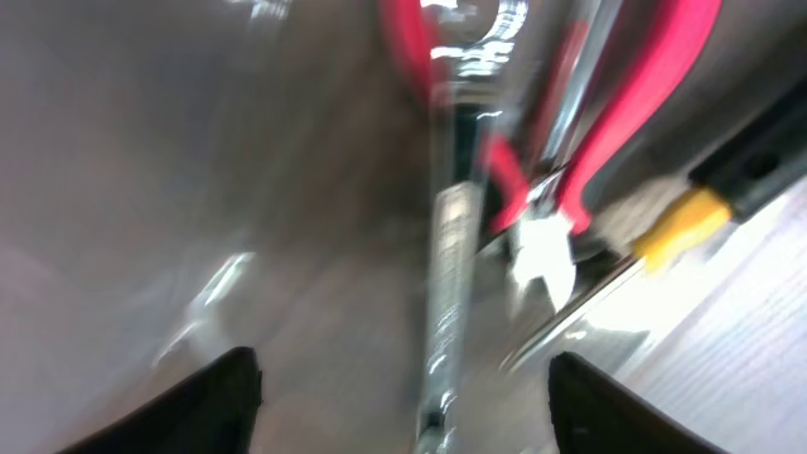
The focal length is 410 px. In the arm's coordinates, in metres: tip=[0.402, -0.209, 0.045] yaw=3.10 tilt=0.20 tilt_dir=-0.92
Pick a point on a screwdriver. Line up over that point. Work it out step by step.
Screwdriver: at (754, 168)
Going straight down, the gripper lands at: (423, 277)
Gap right in the image ≈ 0.082 m
Gap up in the image ≈ 0.046 m
Image right, in the arm's axes = (cos(yaw), sin(yaw)) = (cos(3.10), sin(3.10)) = (-0.999, 0.042)
Image up, in the arm's axes = (-sin(yaw), cos(yaw)) = (-0.042, -0.999)
Move = gap right · image right + gap up · image up = 0.082 · (-0.999, 0.042) + 0.046 · (-0.042, -0.999) = (-0.084, -0.043) m
Target = tip + move = (0.402, -0.209) + (-0.084, -0.043) = (0.318, -0.252) m
Length of the move = √((-0.084)² + (-0.043)²) = 0.094 m
Lined up before moving (within 0.02 m)? 0.094 ≥ 0.02, so no
